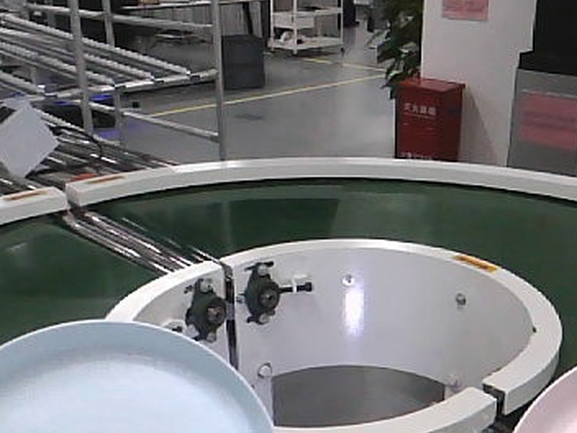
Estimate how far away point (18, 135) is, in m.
2.02
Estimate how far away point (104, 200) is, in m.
1.68
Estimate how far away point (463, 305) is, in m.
1.31
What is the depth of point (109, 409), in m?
0.43
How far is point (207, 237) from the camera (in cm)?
150.7
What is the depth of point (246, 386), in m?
0.43
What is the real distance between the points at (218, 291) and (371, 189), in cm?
66.5
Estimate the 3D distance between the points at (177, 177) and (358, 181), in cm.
40.4
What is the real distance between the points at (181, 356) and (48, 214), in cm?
132.9
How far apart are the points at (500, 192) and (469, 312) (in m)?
0.56
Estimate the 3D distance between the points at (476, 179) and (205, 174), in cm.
59.6
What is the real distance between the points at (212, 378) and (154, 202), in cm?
137.7
